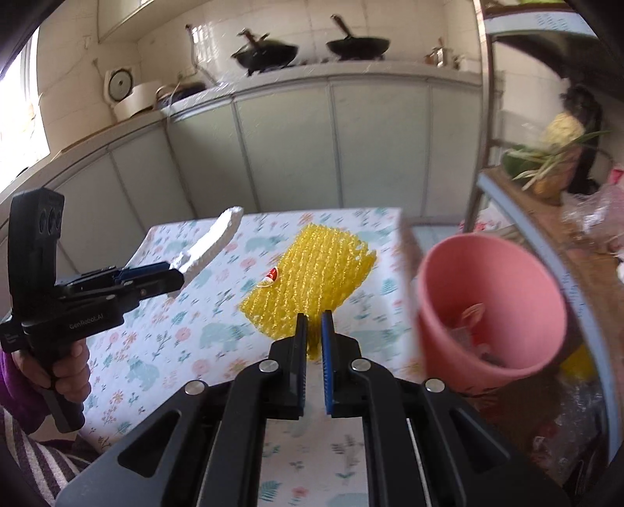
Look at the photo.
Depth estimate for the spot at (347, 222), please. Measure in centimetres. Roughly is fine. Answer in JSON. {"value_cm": 37}
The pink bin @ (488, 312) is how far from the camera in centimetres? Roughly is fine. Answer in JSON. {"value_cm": 34}
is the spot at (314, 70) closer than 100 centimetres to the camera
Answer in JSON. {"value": true}
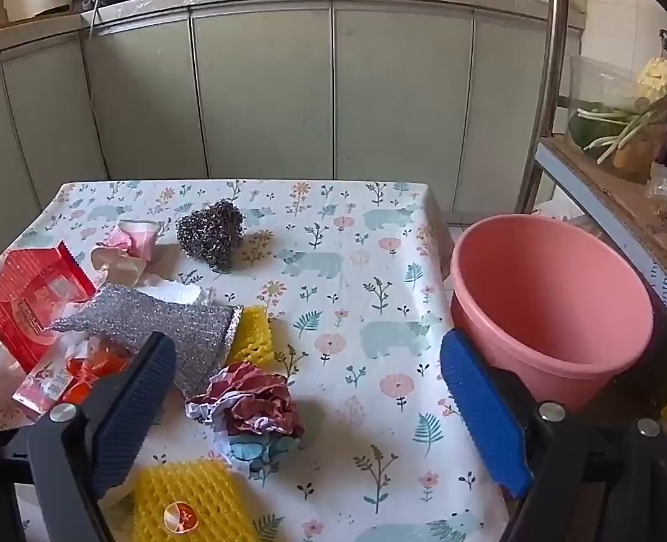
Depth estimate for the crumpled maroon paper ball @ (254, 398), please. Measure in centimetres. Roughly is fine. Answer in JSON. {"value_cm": 17}
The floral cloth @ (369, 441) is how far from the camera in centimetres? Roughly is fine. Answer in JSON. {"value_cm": 22}
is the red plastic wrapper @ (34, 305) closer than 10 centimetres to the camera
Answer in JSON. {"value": false}
